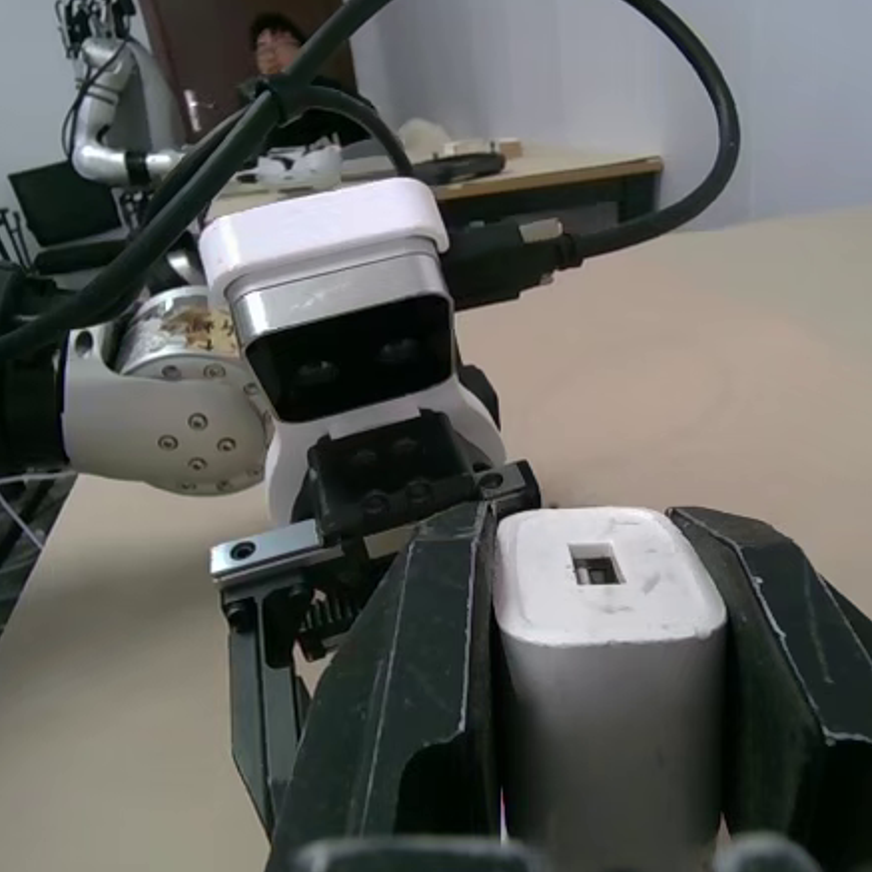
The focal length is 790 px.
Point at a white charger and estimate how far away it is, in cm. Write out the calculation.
Position in the image: (611, 659)
Opposite edges: (505, 703), (723, 703)
Size in pixels = 723 - 505 = 218 px
True size ~ 2.0 cm
Depth = focal length * true size / size in pixels = 790 * 2.0 / 218 = 7.2 cm
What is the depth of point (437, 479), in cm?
17.8
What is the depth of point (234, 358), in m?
0.252
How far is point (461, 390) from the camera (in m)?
0.199
